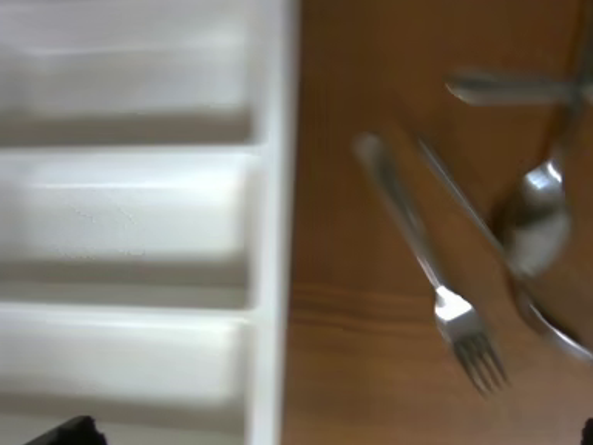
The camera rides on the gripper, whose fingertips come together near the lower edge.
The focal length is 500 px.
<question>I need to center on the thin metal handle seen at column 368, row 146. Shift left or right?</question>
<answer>Right.</answer>
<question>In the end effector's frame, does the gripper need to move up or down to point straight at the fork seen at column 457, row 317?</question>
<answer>Down.</answer>
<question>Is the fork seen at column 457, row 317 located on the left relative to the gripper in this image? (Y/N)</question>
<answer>N.</answer>
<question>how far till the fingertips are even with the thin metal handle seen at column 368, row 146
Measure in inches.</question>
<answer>10.6 in.</answer>
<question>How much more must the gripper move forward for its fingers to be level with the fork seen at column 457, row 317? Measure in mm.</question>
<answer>213 mm.</answer>
